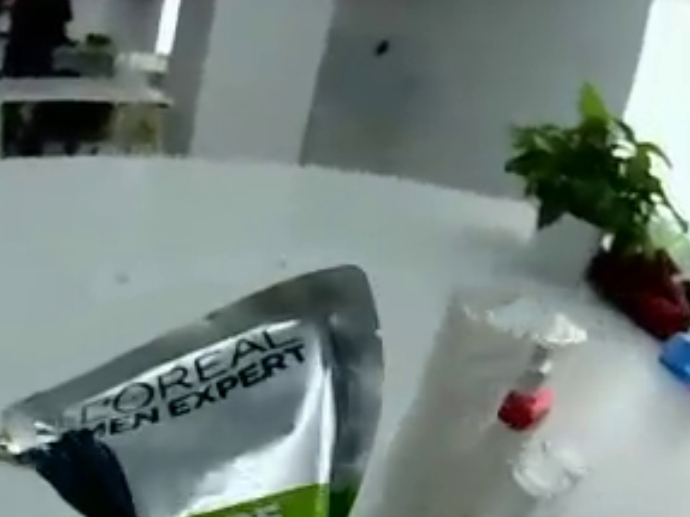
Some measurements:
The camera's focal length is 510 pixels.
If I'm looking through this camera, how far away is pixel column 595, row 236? ~0.927 m
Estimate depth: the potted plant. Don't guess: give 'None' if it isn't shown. ~0.853 m
